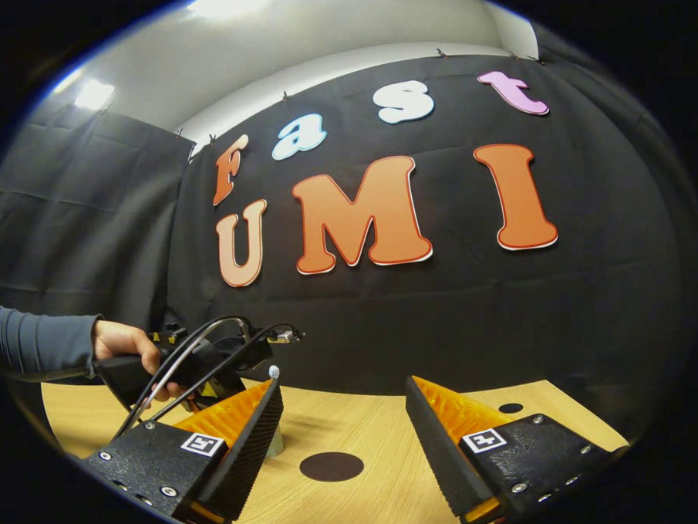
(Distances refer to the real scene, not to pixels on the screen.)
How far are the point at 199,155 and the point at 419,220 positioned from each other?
4.057 ft

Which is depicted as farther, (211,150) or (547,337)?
(211,150)

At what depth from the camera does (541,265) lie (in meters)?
0.403

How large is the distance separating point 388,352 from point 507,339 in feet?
0.923

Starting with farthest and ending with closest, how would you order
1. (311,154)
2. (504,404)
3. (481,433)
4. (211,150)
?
(211,150), (311,154), (504,404), (481,433)

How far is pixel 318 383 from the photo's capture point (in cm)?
61.2

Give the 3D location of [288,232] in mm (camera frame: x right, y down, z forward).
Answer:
(-178, -99, 705)

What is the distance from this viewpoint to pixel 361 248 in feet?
1.943

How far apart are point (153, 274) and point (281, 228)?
2.364ft

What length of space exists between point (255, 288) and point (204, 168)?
831mm

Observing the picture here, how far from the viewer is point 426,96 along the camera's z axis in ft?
1.822

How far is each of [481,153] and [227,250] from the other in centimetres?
88.8

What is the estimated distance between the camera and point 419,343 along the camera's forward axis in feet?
1.686

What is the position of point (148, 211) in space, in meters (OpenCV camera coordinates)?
(-0.954, -0.295, 0.864)

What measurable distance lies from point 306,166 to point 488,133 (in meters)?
0.542

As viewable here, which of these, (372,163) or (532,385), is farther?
(372,163)

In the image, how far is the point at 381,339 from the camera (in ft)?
1.817

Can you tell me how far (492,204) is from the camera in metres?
0.460

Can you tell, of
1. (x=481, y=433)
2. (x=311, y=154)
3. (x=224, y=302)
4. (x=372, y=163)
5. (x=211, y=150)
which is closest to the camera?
(x=481, y=433)

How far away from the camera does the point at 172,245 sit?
3.127ft

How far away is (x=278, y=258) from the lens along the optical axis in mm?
716

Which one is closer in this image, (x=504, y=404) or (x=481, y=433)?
(x=481, y=433)

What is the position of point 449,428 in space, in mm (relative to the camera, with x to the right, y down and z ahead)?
(44, 80, 76)
